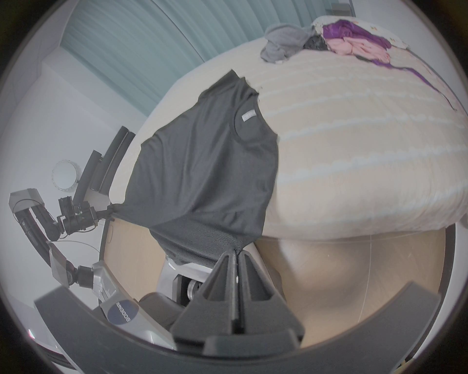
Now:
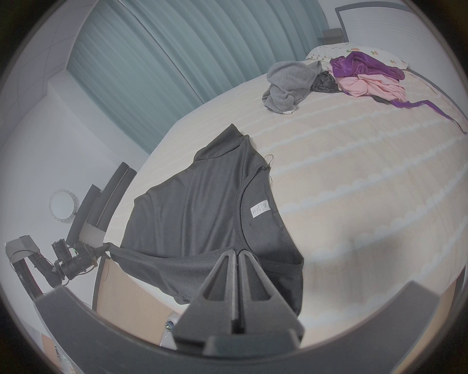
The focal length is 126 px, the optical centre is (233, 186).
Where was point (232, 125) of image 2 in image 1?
[231, 70]
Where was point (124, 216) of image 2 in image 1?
[131, 162]
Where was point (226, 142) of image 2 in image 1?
[226, 83]
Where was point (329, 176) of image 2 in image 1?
[301, 95]
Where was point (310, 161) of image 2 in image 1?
[289, 88]
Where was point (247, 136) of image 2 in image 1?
[243, 77]
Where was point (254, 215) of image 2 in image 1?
[244, 119]
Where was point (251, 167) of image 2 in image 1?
[244, 95]
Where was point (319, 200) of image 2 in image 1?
[292, 107]
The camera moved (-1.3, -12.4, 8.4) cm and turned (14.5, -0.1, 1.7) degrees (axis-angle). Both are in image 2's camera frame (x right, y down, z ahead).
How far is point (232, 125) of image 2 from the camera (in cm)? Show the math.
Same point in image 1: (231, 70)
Lens distortion: too large to triangulate
Estimated depth ~ 34.2 cm
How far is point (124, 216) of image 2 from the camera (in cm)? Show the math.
Same point in image 1: (131, 162)
Lens distortion: too large to triangulate
Estimated depth ~ 51.7 cm
